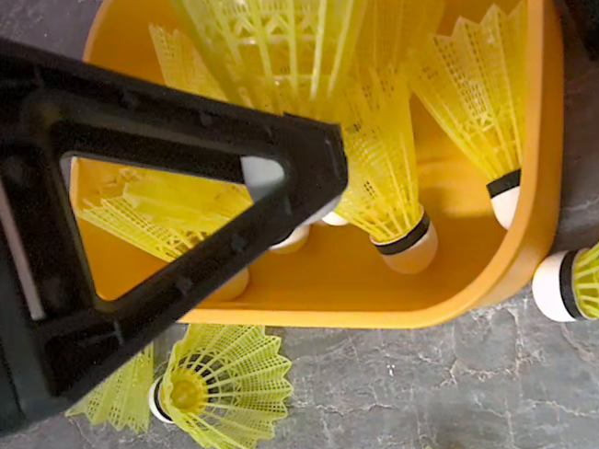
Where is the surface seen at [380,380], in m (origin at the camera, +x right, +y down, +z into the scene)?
(0.041, 0.071, 0.297)

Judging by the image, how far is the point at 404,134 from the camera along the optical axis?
0.241 metres

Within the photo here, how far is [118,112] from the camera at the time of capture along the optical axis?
142mm

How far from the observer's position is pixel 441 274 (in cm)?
27.7

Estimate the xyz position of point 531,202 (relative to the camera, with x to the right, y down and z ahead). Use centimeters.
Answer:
(7.6, -0.7, 19.1)

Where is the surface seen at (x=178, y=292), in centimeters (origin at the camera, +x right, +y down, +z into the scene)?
(-2.3, 1.4, 14.2)

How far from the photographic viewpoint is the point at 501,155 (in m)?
0.237

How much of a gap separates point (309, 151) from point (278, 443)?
0.708 ft

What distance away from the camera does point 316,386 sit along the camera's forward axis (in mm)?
321

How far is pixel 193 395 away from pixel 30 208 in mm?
226

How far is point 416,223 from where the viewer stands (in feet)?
0.860

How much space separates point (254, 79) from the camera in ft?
0.529

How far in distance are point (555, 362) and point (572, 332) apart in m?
0.014

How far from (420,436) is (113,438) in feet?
0.707

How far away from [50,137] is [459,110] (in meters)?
0.149

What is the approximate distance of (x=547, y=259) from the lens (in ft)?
0.753

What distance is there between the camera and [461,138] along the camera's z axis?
24.6cm
